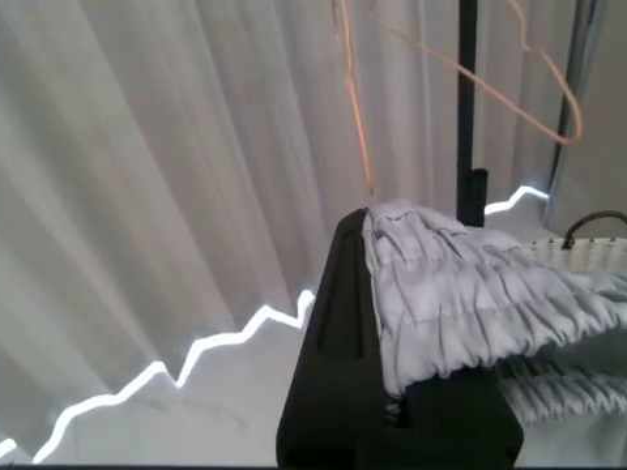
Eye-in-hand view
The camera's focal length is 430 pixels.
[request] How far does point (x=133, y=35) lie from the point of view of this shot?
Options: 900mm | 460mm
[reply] 900mm
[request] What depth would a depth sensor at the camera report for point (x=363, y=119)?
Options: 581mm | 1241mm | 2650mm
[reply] 1241mm
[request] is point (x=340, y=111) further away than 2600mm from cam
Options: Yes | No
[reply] No
